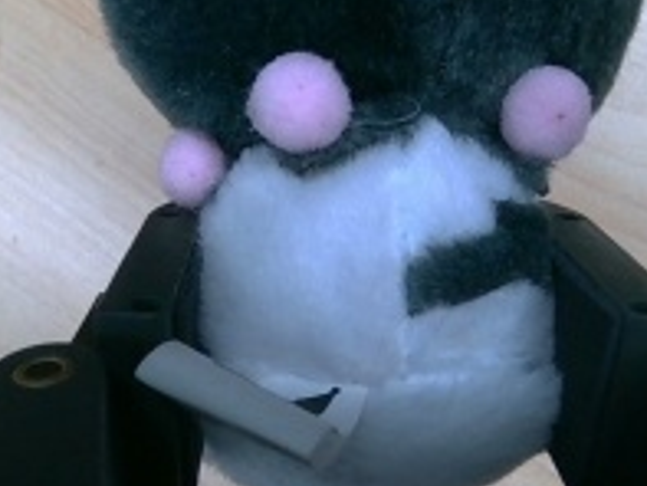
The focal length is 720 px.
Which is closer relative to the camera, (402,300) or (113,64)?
(402,300)

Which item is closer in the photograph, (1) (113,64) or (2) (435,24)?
(2) (435,24)

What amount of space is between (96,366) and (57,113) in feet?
0.659

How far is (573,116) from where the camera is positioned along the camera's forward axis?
0.072 metres

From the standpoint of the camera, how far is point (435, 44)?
6.9cm

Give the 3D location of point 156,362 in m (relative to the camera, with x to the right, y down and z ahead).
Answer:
(-0.017, 0.012, 0.071)

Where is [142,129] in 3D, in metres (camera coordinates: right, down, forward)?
(-0.064, -0.040, 0.249)

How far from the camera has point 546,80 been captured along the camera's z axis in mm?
71

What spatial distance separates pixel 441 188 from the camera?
72mm

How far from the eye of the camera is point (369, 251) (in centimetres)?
7.2

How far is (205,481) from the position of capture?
25.8cm

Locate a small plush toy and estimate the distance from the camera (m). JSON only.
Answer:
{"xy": [379, 142], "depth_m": 0.071}

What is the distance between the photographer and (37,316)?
0.255 metres

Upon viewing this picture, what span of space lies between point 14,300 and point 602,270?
0.226 metres

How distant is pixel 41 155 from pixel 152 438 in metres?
0.201

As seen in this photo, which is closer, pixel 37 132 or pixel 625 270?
pixel 625 270

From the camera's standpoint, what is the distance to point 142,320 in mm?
72
